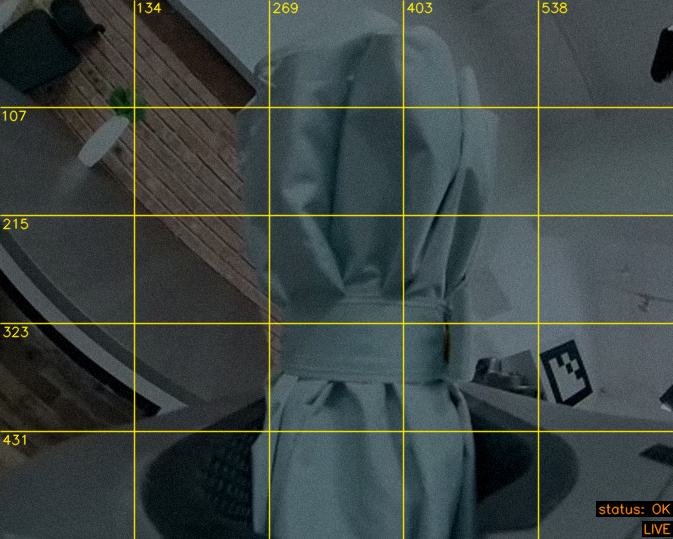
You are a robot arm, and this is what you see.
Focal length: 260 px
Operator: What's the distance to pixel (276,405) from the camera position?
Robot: 8.9cm
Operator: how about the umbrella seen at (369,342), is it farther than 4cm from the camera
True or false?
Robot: true
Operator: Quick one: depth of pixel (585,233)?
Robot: 108.2cm
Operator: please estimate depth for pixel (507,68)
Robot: 136.4cm
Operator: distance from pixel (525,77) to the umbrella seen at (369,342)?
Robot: 239.7cm
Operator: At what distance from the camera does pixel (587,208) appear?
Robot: 98.7cm
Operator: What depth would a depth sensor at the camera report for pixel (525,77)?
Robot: 134.5cm
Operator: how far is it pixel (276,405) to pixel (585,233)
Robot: 178.1cm
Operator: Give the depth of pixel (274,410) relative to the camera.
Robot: 8.8cm
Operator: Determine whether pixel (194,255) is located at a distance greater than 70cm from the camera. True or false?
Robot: true
